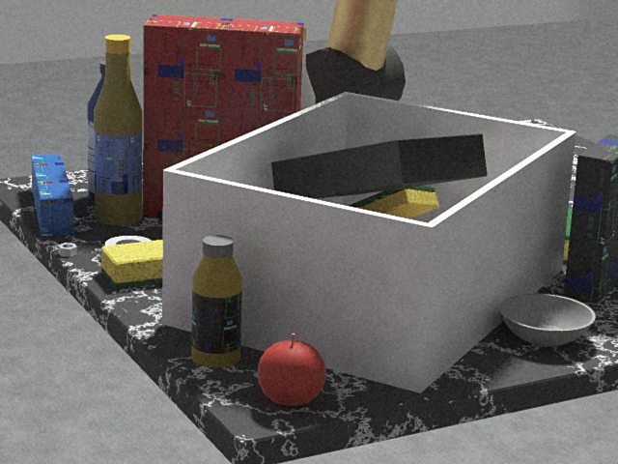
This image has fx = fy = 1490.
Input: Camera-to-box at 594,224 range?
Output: 5.4 ft
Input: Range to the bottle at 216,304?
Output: 4.8 ft
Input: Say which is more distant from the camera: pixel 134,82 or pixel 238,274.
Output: pixel 134,82
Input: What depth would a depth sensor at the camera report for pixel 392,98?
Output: 6.8 ft
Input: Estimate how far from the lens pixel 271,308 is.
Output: 4.9 ft
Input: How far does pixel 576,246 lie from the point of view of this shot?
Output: 5.5 ft
